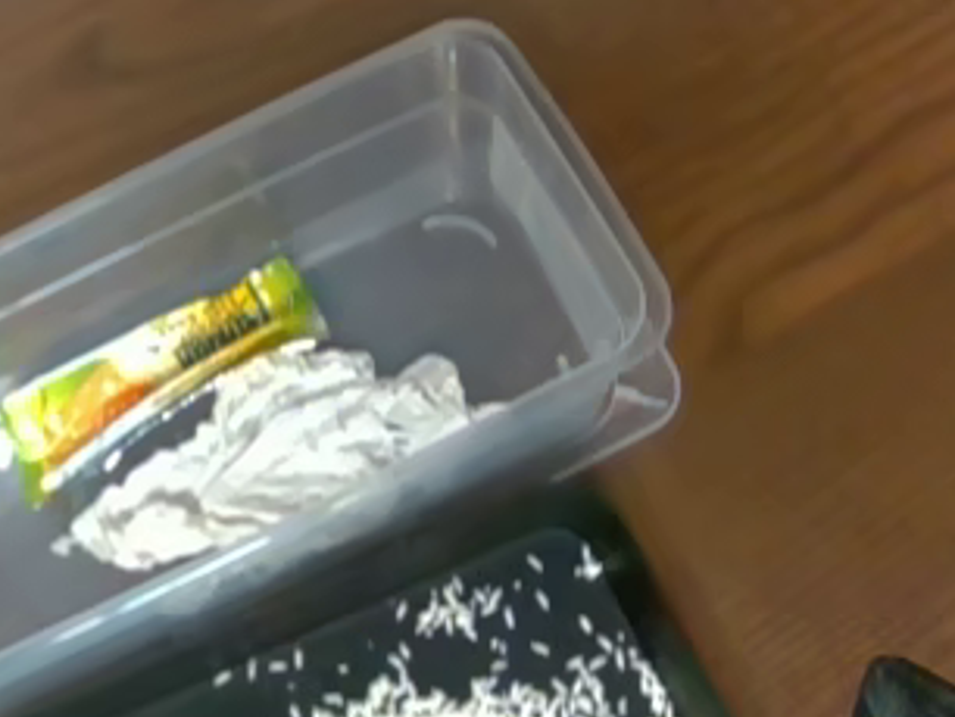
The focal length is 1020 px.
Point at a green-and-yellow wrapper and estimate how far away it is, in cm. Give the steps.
Position in the image: (76, 409)
Opposite edges: (16, 453), (300, 284)
Apparent size = sqrt((300 - 16)^2 + (453 - 284)^2) = 330 px
Physical size ≈ 13.2 cm
Distance = focal length * physical size / apparent size = 1020 * 13.2 / 330 = 40.8 cm
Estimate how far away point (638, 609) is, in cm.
36.0
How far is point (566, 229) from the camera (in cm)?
33.7
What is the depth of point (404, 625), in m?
0.37
